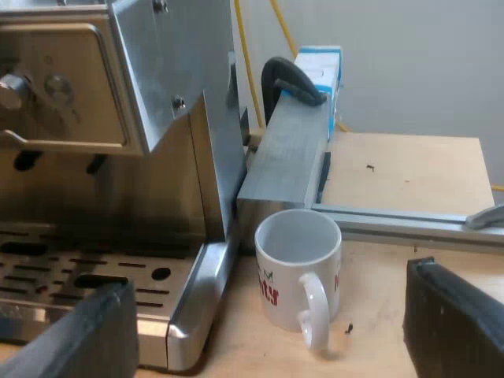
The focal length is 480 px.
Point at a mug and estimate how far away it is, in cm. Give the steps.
Location: (298, 242)
Endpoints: (298, 209), (298, 331)
Size in the image = 331 - 209 = 122 px
Physical size ≈ 11.9 cm
Depth = focal length · physical size / size in the image = 480 · 11.9 / 122 = 46.8 cm
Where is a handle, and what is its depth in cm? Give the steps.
Location: (313, 319)
Endpoints: (313, 273), (313, 350)
Size in the image = 350 - 273 = 77 px
Physical size ≈ 6.8 cm
Depth = focal length · physical size / size in the image = 480 · 6.8 / 77 = 42.4 cm
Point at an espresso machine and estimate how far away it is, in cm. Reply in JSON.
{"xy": [88, 168], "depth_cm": 47.1}
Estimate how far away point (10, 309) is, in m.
0.46
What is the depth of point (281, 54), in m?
1.28
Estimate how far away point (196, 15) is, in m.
0.40
